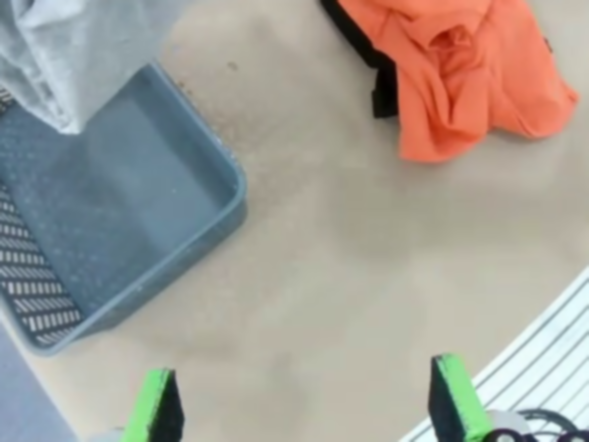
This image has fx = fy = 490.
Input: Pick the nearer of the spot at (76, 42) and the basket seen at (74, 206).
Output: The spot at (76, 42).
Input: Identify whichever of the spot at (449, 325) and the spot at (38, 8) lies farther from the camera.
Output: The spot at (449, 325).
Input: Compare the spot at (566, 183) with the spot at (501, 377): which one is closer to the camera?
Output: The spot at (566, 183).
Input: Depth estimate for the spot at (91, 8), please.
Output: Roughly 6.4 inches.
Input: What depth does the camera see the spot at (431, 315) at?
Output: Roughly 18.2 inches.
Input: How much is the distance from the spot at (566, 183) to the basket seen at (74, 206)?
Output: Roughly 20.9 inches.
